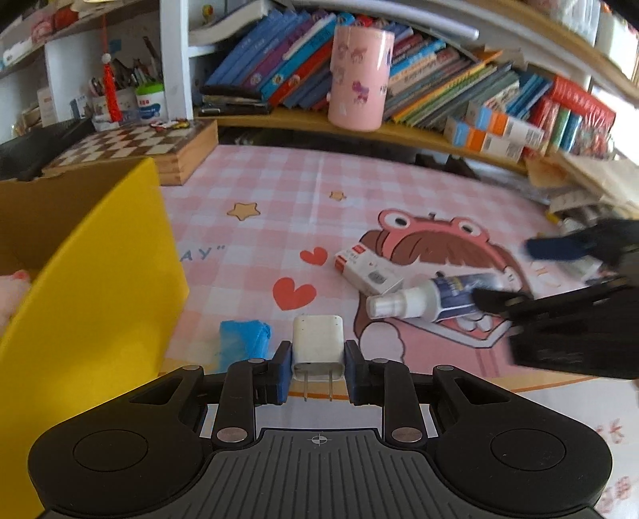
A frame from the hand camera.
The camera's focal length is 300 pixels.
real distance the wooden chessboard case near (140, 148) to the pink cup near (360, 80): 12.4 in.
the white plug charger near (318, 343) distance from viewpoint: 5.1 in.
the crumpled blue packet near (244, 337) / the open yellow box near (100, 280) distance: 3.7 in.
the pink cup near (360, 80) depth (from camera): 13.9 in.
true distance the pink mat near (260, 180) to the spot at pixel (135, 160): 8.9 in.
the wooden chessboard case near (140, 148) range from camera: 12.6 in.
